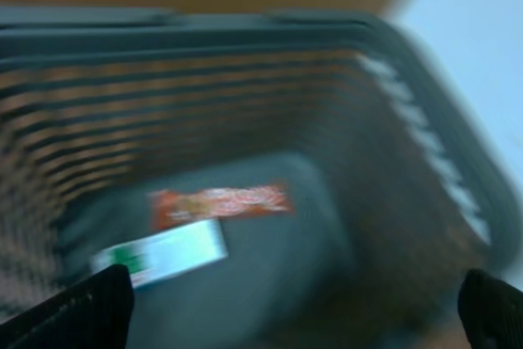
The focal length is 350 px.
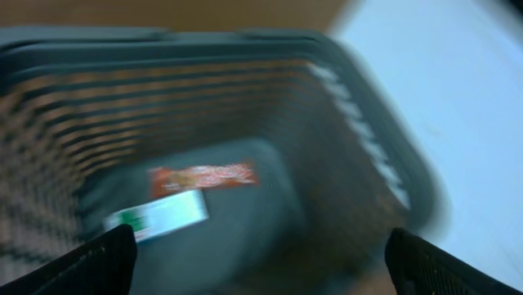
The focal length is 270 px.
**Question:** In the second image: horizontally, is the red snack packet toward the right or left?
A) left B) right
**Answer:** A)

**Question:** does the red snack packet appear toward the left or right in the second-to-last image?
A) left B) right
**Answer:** A)

